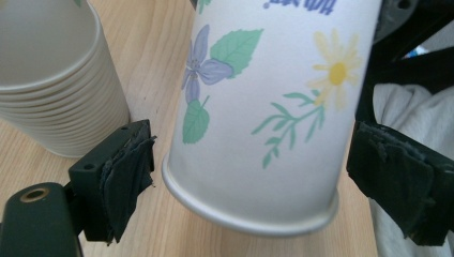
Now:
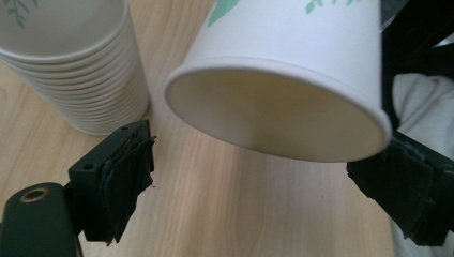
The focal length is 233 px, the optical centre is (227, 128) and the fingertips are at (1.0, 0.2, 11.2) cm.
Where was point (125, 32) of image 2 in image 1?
[100, 53]
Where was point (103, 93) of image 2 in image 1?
[79, 116]
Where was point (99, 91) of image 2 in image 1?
[74, 115]
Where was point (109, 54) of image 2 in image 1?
[84, 76]
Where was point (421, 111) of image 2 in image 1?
[399, 122]
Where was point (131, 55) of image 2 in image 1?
[107, 75]
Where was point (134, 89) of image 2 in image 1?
[112, 108]
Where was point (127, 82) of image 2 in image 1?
[105, 103]
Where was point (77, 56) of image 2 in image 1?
[47, 82]
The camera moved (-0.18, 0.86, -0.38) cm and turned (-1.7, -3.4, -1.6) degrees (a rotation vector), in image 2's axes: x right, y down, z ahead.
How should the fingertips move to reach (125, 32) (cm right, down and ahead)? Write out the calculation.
In image 1: (100, 53)
Lens distortion: small
Without the rotation = (100, 53) rotated by (1.7, 3.4, 1.6) degrees = (118, 44)
Shift in y = 44 - 32 = 12 px
Pixels from centre = 44 - 128 = -84 px
Depth = (focal length * move down - pixels from centre * move ahead) / shift = (233 * 0.86 - (-84) * (-0.38)) / 12 = (200.38 - 31.92) / 12 = 168.46 / 12 = 14.0 cm
Right of the camera = (x - centre x) * depth / focal length = (125 - 227) * 14.0 / 233 = -6.1 cm
Down from the camera = (y - centre y) * depth / focal length = (32 - 128) * 14.0 / 233 = -5.8 cm
From the fingertips = (right, down, depth) - fingertips = (-6.1, -5.8, 14.0) - (1.0, 0.2, 11.2) = (-7.1, -6.0, 2.8) cm
Would closing now pinch that exact spot? no
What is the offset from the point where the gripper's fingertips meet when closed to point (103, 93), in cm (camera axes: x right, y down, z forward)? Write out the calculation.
In image 1: (79, 116)
Lens distortion: small
Without the rotation = (79, 116) rotated by (1.7, 3.4, 1.6) degrees = (98, 106)
Shift in y = 106 - 93 = 13 px
Pixels from centre = 106 - 128 = -22 px
Depth = (focal length * move down - pixels from centre * move ahead) / shift = (233 * 0.86 - (-22) * (-0.38)) / 13 = (200.38 - 8.36) / 13 = 192.02 / 13 = 14.8 cm
Right of the camera = (x - centre x) * depth / focal length = (103 - 227) * 14.8 / 233 = -7.9 cm
Down from the camera = (y - centre y) * depth / focal length = (93 - 128) * 14.8 / 233 = -2.2 cm
From the fingertips = (right, down, depth) - fingertips = (-7.9, -2.2, 14.8) - (1.0, 0.2, 11.2) = (-8.9, -2.4, 3.6) cm
Would closing now pinch that exact spot? no
